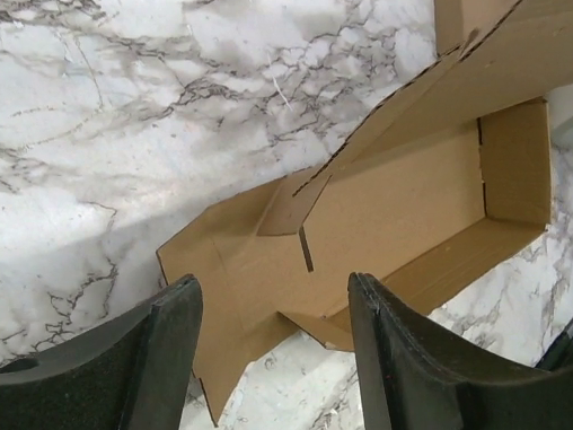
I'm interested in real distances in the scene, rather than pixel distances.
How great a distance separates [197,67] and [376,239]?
15.7 cm

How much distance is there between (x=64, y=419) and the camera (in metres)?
0.06

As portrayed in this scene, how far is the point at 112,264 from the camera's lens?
206 millimetres

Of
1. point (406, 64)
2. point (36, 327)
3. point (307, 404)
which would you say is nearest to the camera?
point (36, 327)

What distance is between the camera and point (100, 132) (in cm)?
21.6

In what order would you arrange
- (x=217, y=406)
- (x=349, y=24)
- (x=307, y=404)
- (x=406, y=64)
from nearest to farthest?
1. (x=217, y=406)
2. (x=307, y=404)
3. (x=349, y=24)
4. (x=406, y=64)

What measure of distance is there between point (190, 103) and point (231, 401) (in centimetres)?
16.3

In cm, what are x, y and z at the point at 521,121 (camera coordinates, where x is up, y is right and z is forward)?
(7.0, 17.5, 32.5)

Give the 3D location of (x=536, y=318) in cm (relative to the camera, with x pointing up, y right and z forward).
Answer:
(-11.1, 26.7, 46.0)

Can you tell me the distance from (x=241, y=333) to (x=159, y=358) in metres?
0.14

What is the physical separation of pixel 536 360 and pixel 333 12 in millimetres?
389

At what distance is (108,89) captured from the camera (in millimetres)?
223

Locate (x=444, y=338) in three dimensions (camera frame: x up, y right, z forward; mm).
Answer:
(-25, 32, 88)

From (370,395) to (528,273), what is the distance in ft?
1.42

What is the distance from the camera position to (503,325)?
0.41 m

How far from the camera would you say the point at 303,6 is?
0.33 metres

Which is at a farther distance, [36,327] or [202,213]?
[202,213]

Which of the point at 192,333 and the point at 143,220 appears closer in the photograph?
the point at 192,333

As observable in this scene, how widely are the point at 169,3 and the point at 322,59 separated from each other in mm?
118

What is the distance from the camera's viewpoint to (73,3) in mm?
222

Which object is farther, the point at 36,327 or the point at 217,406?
the point at 217,406

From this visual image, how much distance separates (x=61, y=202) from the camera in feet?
0.65

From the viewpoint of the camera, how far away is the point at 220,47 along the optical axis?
0.27 meters
